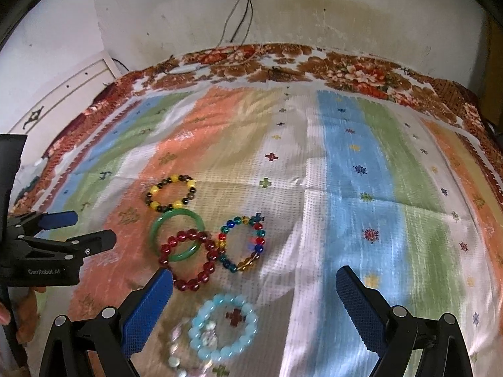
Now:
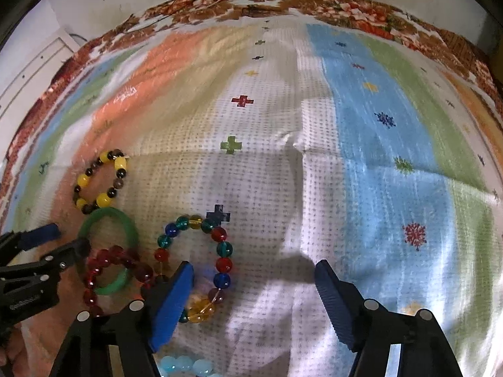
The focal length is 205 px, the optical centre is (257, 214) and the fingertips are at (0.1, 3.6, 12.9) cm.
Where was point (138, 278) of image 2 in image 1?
[206, 248]
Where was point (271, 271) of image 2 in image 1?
[285, 246]
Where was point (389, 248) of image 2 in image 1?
[352, 240]
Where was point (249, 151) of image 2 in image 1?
[275, 186]
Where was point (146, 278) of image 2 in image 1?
[211, 248]
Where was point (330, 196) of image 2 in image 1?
[319, 211]
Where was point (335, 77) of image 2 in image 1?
[331, 141]
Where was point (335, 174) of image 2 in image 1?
[322, 200]
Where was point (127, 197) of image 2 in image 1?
[197, 205]
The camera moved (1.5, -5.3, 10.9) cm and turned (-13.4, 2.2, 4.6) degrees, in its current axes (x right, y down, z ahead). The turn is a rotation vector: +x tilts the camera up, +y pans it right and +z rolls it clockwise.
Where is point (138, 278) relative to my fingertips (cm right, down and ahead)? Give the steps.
Match in image 1: (206, 248)
Lens distortion: too large to triangulate
Estimated depth ≈ 11.5 cm
Right of the camera ≈ -8.0 cm
Down from the camera ≈ 4.3 cm
From the fingertips = (right, down, depth) − fingertips = (-8.0, 4.3, 11.5) − (0.1, 3.6, 12.9) = (-8.1, 0.7, -1.4) cm
Is that point where the fingertips would close? no
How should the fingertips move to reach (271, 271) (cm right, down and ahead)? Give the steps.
Match in image 1: (285, 246)
Lens distortion: small
With the camera's turn undone = (285, 246) rotated by (13.4, -2.2, -4.6) degrees = (277, 196)
Disparity in y = 196 − 271 = -75 px
Pixels from centre = 196 − 214 = -18 px
Depth = (focal length × move down − pixels from centre × move ahead) ÷ disparity = (205 × (-5.3) − (-18) × 10.9) ÷ (-75) = (-1086.5 − (-196.2)) ÷ (-75) = -890.3 ÷ (-75) = 11.9 cm
Right of the camera = (x − centre x) × depth ÷ focal length = (271 − 257) × 11.9 ÷ 205 = 0.8 cm
Down from the camera = (y − centre y) × depth ÷ focal length = (271 − 214) × 11.9 ÷ 205 = 3.3 cm
From the fingertips = (right, down, depth) − fingertips = (0.8, 3.3, 11.9) − (0.1, 3.6, 12.9) = (0.7, -0.3, -1.0) cm
Is that point where the fingertips would close? yes
